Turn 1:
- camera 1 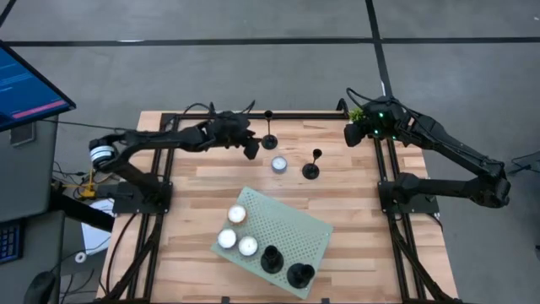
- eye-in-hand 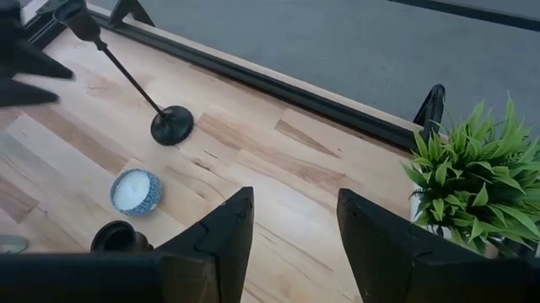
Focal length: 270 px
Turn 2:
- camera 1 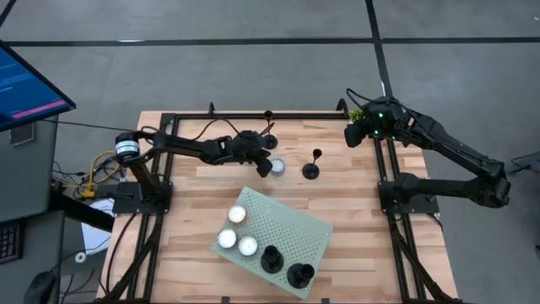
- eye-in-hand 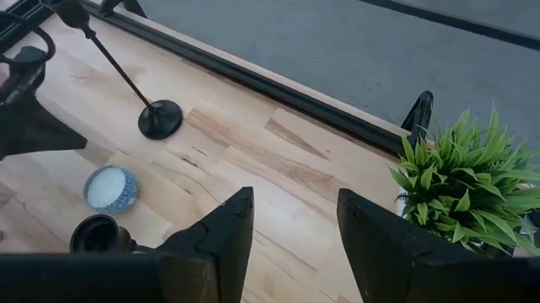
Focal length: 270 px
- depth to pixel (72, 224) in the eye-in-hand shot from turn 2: 36 centimeters
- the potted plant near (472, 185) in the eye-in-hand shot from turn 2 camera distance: 20 centimeters
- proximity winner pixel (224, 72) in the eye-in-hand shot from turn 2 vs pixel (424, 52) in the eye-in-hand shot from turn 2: Pixel (224, 72) in the eye-in-hand shot from turn 2
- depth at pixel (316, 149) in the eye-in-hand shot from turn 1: 37 centimeters
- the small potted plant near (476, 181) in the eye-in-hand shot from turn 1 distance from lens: 20 centimeters
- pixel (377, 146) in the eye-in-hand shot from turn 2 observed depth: 36 centimeters
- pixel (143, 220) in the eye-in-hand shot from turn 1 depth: 37 centimeters
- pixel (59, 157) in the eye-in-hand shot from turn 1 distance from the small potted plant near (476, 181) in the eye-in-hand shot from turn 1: 55 centimeters
